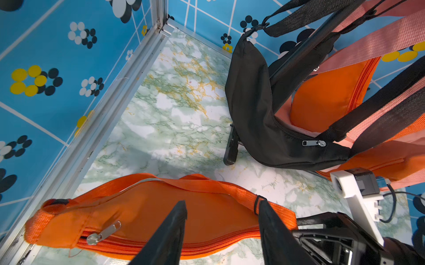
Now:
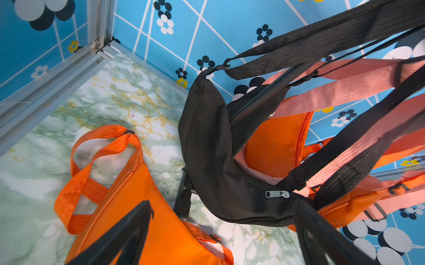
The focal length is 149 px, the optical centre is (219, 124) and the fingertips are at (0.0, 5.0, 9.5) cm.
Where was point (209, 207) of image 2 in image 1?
[252, 154]
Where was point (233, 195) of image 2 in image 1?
[272, 143]
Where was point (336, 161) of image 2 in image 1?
[379, 111]
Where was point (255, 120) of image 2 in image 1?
[296, 77]
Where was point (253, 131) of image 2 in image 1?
[294, 88]
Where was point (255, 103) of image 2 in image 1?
[294, 59]
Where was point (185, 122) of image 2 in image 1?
[230, 85]
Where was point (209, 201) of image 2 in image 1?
[252, 149]
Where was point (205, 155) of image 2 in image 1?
[248, 111]
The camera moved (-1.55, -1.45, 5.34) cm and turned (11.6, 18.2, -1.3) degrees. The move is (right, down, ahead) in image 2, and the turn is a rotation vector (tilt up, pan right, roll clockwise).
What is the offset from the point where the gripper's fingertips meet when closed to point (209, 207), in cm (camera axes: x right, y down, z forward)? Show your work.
Match in image 1: (252, 154)
Lens distortion: small, but non-square pixels can throw off triangulation
Estimated depth ≈ 32.2 cm
Right of the camera ≈ -2.2 cm
Down from the camera ≈ 16.8 cm
From the fingertips = (right, down, depth) - fingertips = (-2.2, 16.8, 32.2) - (0.0, 5.0, 9.5) = (-2.2, 11.8, 22.7) cm
Between the fingers? no
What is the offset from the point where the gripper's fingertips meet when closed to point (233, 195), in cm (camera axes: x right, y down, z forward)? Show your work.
Match in image 1: (272, 143)
Lens distortion: small, but non-square pixels can throw off triangulation
Estimated depth ≈ 26.3 cm
Right of the camera ≈ 2.6 cm
Down from the camera ≈ 11.7 cm
From the fingertips = (right, down, depth) - fingertips = (2.6, 11.7, 26.3) - (0.0, 5.0, 9.5) = (2.6, 6.7, 16.8) cm
Between the fingers? no
